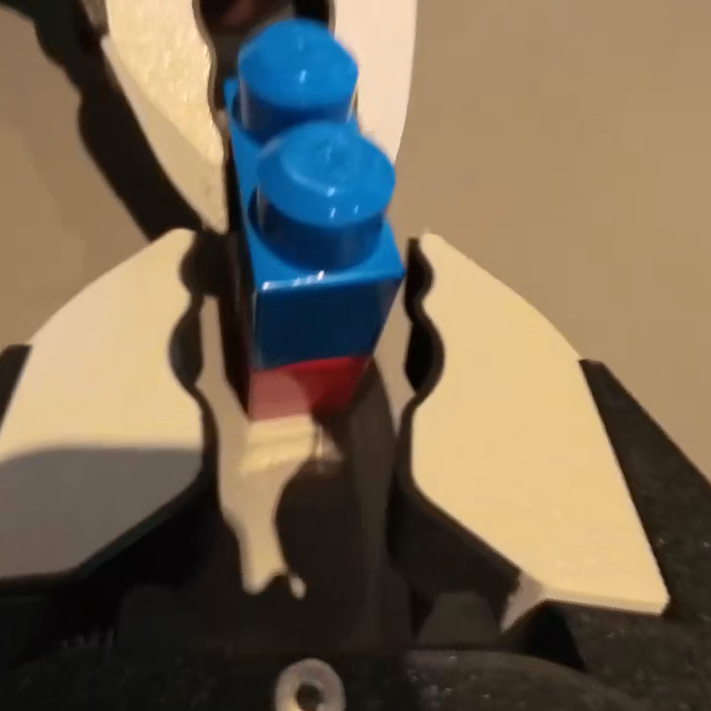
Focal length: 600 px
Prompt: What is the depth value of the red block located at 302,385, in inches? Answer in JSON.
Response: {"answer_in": 6.4}

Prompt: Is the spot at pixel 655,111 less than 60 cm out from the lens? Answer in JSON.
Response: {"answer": true}

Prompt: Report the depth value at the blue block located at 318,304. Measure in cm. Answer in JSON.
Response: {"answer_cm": 12.6}

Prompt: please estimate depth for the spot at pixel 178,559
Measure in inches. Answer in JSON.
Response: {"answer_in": 3.0}

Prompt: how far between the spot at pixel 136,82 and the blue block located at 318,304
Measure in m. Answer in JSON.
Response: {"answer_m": 0.073}

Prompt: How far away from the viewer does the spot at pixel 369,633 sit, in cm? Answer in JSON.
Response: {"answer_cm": 16.9}

